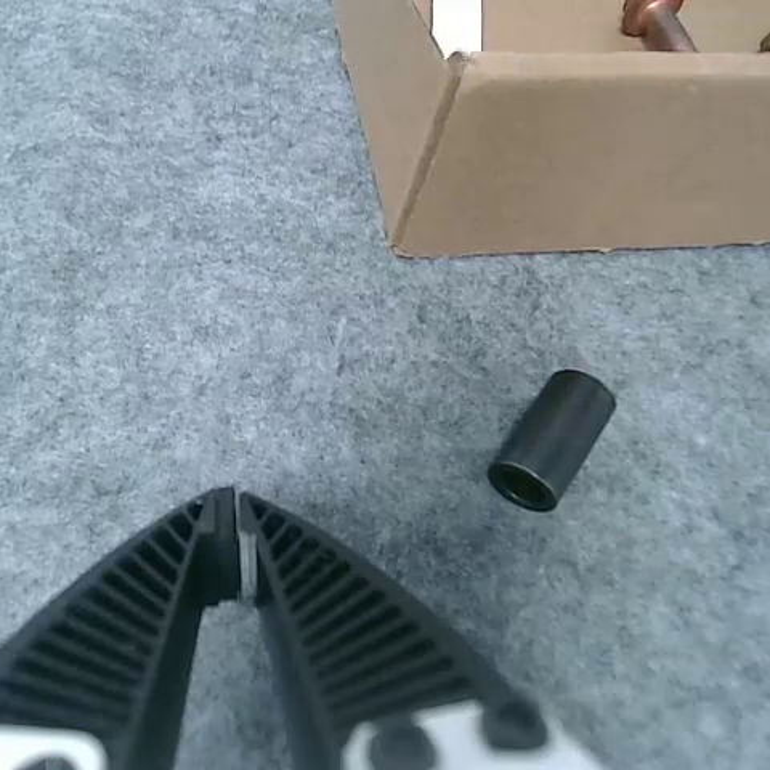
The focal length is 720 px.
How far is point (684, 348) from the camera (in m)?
0.211
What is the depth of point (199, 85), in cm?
23.9
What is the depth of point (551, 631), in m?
0.172
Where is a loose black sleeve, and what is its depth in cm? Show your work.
Position in the image: (552, 440)
Edge pixels: (512, 502), (591, 376)
Size in the image = √((591 - 512)² + (502 - 376)²) = 149 px
Real size ≈ 3.8 cm
Distance = focal length · real size / size in the image = 720 · 3.8 / 149 = 18.4 cm
